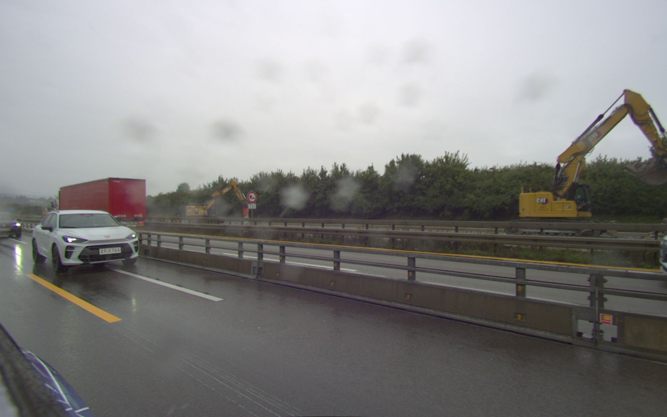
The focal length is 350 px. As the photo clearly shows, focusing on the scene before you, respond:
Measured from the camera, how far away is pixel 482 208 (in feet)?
113

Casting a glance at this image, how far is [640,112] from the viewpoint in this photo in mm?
19074

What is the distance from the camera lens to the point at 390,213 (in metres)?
43.1

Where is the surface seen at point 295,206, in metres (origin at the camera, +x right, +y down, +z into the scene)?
(-4.95, -0.15, 52.66)

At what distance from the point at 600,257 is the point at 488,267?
347cm

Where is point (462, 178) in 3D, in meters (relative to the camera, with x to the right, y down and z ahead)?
(14.26, -2.99, 36.81)

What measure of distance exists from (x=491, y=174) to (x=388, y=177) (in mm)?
11095

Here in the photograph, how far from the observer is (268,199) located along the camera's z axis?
182 feet

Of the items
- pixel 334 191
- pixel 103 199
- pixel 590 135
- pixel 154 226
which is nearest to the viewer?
pixel 590 135

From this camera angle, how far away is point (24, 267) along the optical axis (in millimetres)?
9889

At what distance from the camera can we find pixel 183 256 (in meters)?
9.83

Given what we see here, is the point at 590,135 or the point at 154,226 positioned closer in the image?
the point at 590,135

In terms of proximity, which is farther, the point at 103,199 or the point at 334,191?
the point at 334,191

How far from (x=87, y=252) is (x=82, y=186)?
25.0 metres

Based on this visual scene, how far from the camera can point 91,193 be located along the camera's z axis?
27.8 metres

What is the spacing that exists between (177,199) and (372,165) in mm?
52159

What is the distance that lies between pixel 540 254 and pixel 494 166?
1195 inches

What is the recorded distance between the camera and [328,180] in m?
49.5

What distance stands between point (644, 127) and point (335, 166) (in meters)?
36.0

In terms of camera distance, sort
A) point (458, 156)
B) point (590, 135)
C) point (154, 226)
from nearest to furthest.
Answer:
1. point (590, 135)
2. point (154, 226)
3. point (458, 156)

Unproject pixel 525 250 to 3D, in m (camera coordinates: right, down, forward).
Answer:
(6.37, 1.34, 11.18)

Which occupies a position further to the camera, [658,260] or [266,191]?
[266,191]

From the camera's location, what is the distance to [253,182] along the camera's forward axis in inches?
2396
